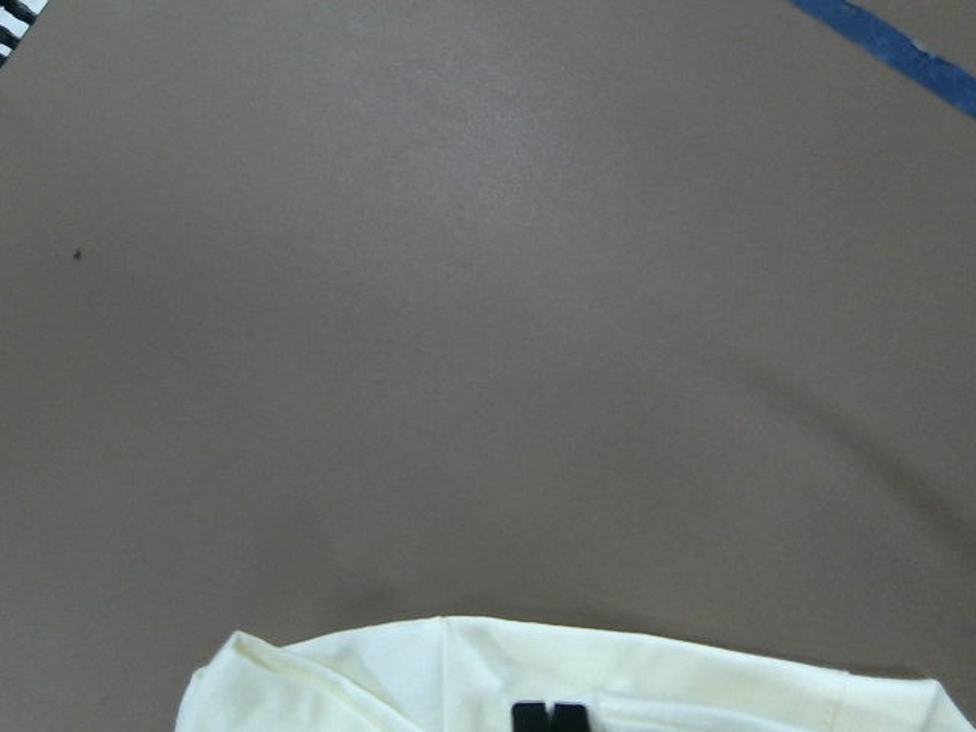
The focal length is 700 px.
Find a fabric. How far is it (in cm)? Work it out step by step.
Location: (446, 674)
Edges: (195, 674), (853, 674)
Span in pixels = 853 - 195 = 658 px
Actual span: about 19.3 cm
Depth = focal length * actual span / span in pixels = 700 * 19.3 / 658 = 20.5 cm
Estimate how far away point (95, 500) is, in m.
0.250
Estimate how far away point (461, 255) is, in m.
0.230
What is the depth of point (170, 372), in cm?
24.9
